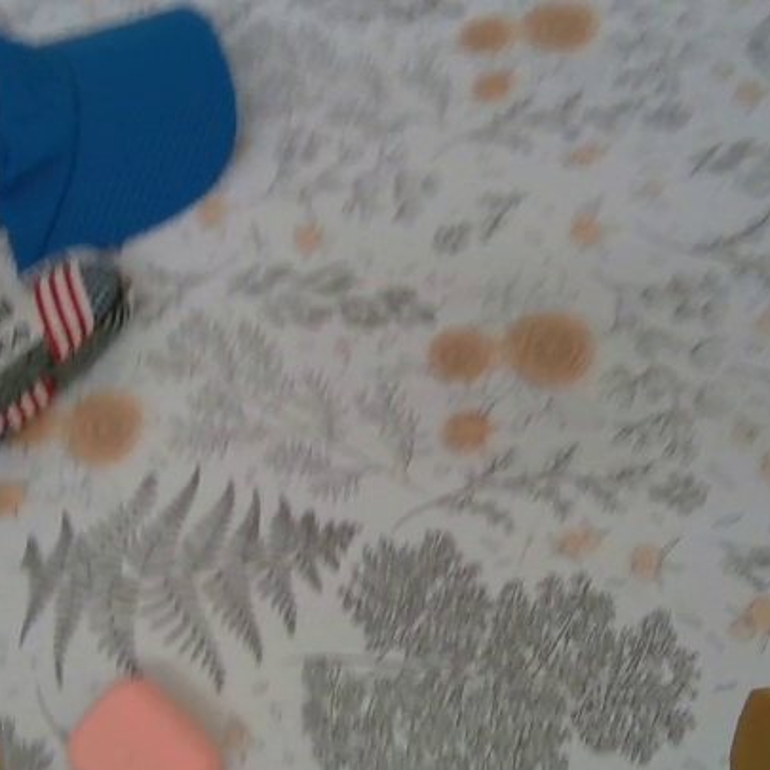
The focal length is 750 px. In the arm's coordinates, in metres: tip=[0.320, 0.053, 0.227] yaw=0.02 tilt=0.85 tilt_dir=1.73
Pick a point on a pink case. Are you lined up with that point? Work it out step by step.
Pink case: at (143, 757)
Where the gripper would land if lowered straight down: (447, 743)
Error right in the image ≈ -0.116 m
Error up in the image ≈ -0.005 m
Image right, in the arm's axes = (cos(yaw), sin(yaw)) = (cos(0.02), sin(0.02)) = (1.000, 0.020)
Image up, in the arm's axes = (-sin(yaw), cos(yaw)) = (-0.020, 1.000)
Move = error right × image right + error up × image up = -0.116 × (1.000, 0.020) + (-0.005) × (-0.020, 1.000) = (-0.116, -0.007) m
New position = tip + move = (0.320, 0.053) + (-0.116, -0.007) = (0.204, 0.046) m
Length of the move = √((-0.116)² + (-0.007)²) = 0.116 m
Lined up (within 0.02 m)? 0.116 ≥ 0.02, so no
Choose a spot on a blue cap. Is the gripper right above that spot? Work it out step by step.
Blue cap: at (82, 134)
Where the gripper would land if lowered straight down: (447, 743)
Error right in the image ≈ -0.172 m
Error up in the image ≈ 0.296 m
Image right, in the arm's axes = (cos(yaw), sin(yaw)) = (cos(0.02), sin(0.02)) = (1.000, 0.020)
Image up, in the arm's axes = (-sin(yaw), cos(yaw)) = (-0.020, 1.000)
Move = error right × image right + error up × image up = -0.172 × (1.000, 0.020) + 0.296 × (-0.020, 1.000) = (-0.178, 0.293) m
New position = tip + move = (0.320, 0.053) + (-0.178, 0.293) = (0.142, 0.346) m
Length of the move = √((-0.178)² + 0.293²) = 0.343 m
Lined up (within 0.02 m)? 0.343 ≥ 0.02, so no
